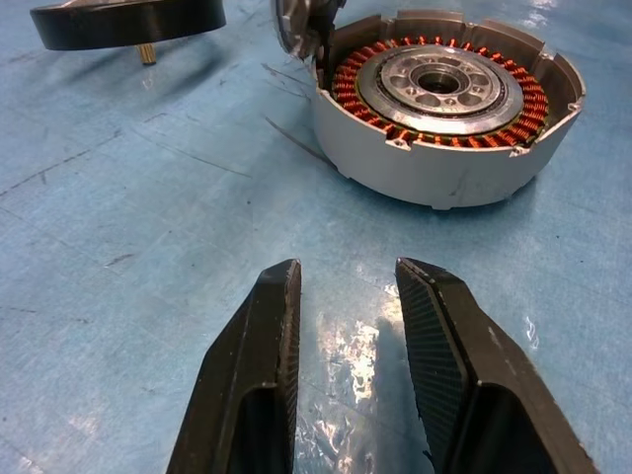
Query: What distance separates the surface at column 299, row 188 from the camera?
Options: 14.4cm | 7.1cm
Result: 14.4cm
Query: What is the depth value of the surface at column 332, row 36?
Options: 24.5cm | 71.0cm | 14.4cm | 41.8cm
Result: 14.4cm
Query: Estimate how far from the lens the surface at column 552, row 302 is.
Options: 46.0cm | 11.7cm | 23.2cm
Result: 11.7cm
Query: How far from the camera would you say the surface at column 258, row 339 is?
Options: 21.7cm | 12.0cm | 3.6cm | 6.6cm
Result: 6.6cm
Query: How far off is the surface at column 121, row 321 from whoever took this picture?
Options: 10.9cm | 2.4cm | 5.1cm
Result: 10.9cm
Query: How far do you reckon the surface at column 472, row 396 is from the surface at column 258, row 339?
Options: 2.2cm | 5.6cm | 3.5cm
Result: 3.5cm
